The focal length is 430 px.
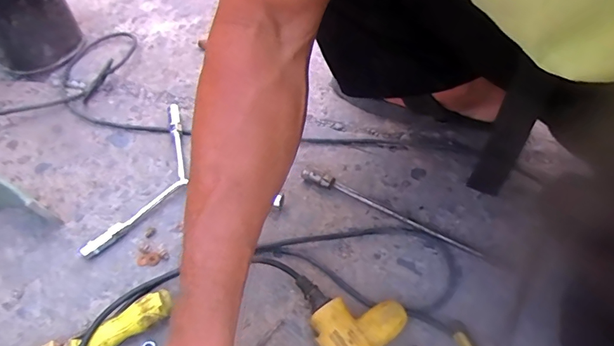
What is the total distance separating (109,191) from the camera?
1.840 feet

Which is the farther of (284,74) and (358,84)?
(358,84)

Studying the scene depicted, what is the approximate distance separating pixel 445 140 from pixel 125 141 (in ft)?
1.500

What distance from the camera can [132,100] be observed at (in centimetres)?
67.1

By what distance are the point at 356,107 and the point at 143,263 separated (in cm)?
36.9

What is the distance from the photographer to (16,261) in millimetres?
501

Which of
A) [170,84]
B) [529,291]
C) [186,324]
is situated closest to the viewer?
[186,324]

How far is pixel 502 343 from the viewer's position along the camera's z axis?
0.431 meters

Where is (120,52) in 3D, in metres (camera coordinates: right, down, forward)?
(-0.330, -0.213, 0.749)

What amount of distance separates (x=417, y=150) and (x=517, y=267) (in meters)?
0.195

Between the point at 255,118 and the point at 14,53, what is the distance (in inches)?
22.89

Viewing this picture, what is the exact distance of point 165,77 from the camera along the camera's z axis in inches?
27.62

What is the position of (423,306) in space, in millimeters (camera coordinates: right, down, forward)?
(122, 139, 452)

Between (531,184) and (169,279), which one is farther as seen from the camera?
(531,184)

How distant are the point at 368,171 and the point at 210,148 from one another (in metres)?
0.296

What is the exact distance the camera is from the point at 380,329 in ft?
1.336

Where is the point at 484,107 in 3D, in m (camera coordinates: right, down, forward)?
(0.234, -0.087, 0.561)

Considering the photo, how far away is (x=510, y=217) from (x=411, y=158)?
14.3 cm

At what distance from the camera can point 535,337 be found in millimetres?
434

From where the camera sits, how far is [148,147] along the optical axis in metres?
0.606

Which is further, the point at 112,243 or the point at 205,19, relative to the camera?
the point at 205,19

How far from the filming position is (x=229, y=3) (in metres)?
0.310

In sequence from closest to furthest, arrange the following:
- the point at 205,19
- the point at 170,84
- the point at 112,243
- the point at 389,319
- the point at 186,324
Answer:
the point at 186,324, the point at 389,319, the point at 112,243, the point at 170,84, the point at 205,19
